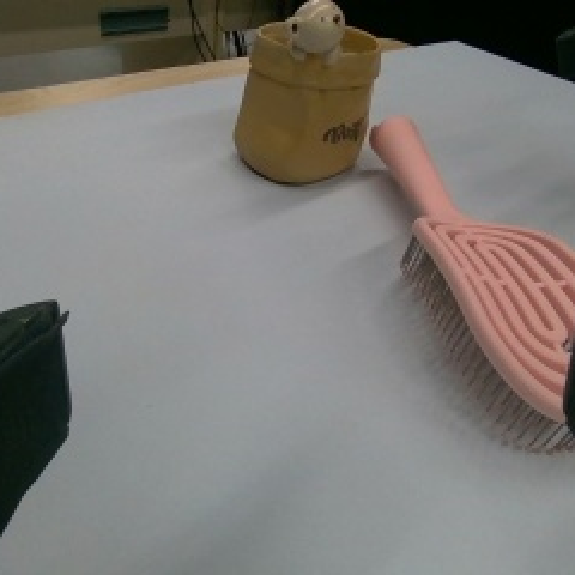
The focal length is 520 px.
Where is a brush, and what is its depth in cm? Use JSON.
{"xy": [501, 281], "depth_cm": 20.8}
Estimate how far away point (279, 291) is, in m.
0.242
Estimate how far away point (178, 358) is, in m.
0.204
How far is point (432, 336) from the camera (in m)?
0.229
